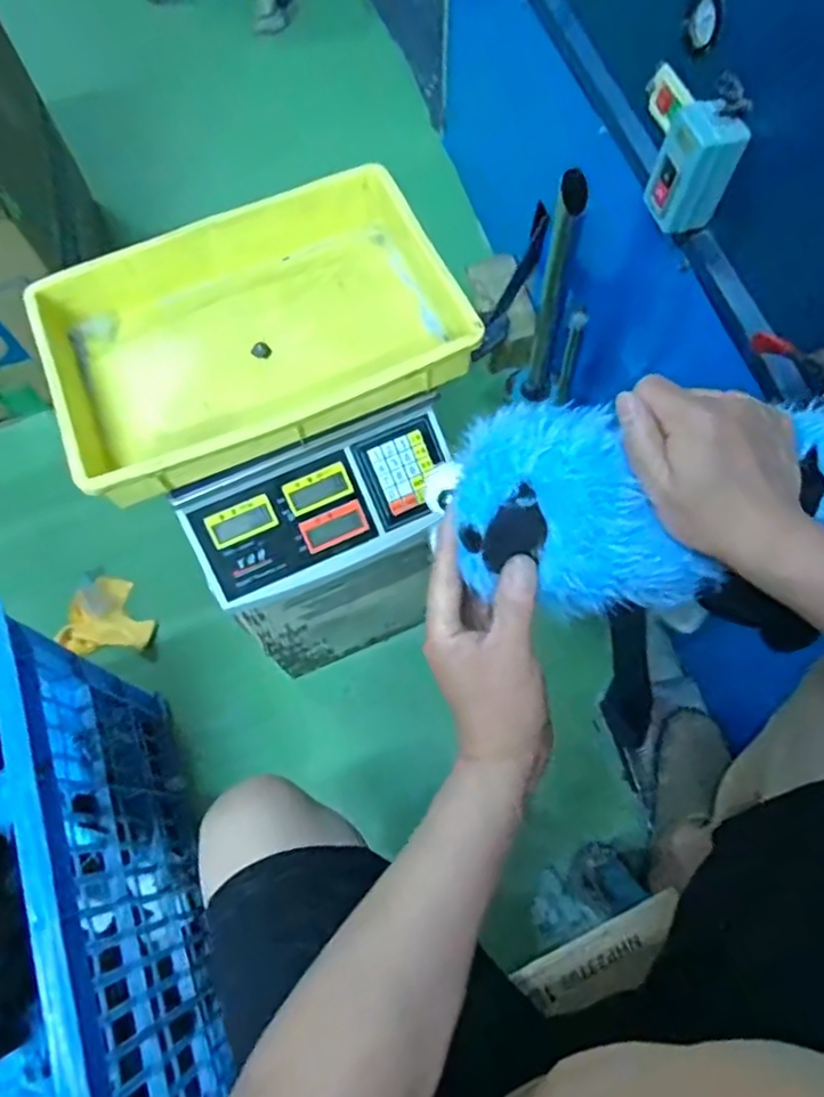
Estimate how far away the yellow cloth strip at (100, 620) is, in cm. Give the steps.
Edges: (56, 636), (155, 636)
Physical size: about 15.7 cm
Apparent size = 155 - 56 = 99 px
Focal length: about 670 px
Distance = focal length * physical size / apparent size = 670 * 15.7 / 99 = 106.3 cm
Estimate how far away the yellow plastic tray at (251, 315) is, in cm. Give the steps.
Edges: (54, 411), (448, 266)
Physical size: about 39.8 cm
Apparent size = sqrt((448 - 54)^2 + (411 - 266)^2) = 420 px
Distance = focal length * physical size / apparent size = 670 * 39.8 / 420 = 63.5 cm
